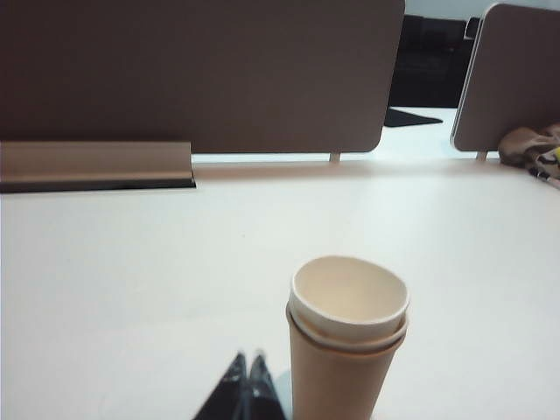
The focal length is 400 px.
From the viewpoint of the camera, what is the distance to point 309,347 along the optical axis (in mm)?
224

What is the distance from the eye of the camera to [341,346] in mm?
215

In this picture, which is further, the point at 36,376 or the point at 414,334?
the point at 414,334

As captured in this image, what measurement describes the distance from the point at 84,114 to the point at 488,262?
67.2cm

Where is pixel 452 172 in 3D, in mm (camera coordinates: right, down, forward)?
(362, -84, 873)

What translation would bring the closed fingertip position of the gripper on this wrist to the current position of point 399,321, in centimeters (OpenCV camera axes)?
(7.2, 2.5, 13.0)

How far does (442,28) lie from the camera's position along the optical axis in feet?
7.544

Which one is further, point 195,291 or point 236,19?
point 236,19

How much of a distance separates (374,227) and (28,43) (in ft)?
1.972

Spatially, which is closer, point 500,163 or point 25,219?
point 25,219

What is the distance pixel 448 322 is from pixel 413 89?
7.431 ft

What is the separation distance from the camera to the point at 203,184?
0.696m

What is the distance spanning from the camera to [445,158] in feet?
3.210

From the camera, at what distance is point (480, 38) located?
2.791 feet

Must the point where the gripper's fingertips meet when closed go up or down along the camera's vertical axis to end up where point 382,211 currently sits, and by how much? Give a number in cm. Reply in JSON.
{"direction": "up", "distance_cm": 3.8}

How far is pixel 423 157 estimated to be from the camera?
3.186ft

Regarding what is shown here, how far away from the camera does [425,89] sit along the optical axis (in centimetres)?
243.1

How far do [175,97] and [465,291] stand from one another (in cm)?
56.5

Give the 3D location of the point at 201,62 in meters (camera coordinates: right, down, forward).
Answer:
(-0.151, -0.262, 0.703)

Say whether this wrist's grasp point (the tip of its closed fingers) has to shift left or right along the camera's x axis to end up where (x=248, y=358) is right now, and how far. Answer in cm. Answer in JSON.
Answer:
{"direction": "left", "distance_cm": 2.3}

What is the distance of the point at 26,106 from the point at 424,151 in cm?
85.9

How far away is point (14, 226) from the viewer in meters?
0.510

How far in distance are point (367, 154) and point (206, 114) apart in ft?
1.345

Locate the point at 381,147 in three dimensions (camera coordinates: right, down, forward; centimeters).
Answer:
(24.5, -16.6, 103.3)

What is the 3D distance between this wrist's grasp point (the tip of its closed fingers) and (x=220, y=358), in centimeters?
25.7

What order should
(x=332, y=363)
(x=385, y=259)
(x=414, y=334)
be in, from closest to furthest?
(x=332, y=363) < (x=414, y=334) < (x=385, y=259)

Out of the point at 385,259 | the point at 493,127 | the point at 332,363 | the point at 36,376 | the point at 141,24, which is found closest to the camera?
the point at 332,363
